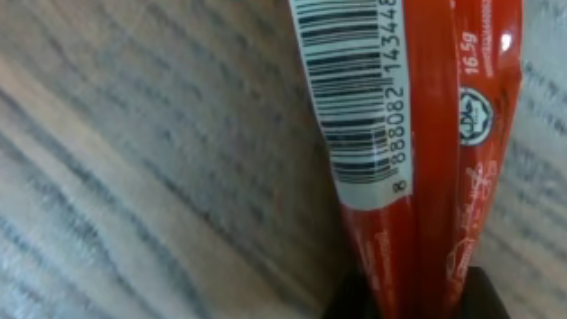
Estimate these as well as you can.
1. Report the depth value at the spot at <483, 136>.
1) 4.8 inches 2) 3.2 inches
2
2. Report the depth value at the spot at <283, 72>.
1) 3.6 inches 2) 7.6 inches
1
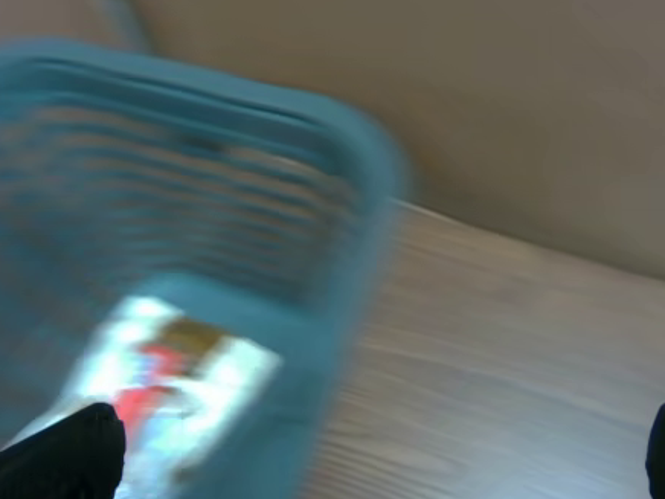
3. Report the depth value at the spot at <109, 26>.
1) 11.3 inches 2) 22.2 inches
2
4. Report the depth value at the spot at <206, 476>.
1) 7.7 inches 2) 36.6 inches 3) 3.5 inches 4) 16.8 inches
4
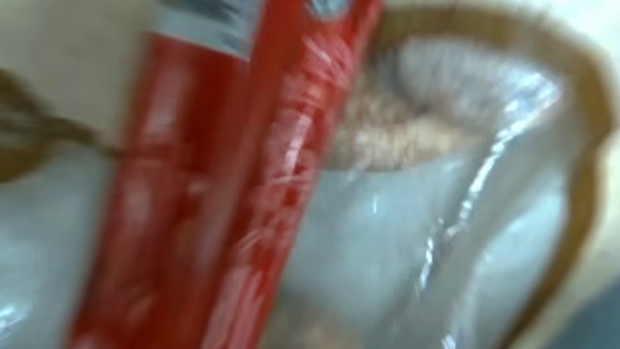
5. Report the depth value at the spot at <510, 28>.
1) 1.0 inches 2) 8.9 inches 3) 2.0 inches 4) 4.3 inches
4
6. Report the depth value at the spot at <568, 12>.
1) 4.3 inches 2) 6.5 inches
1
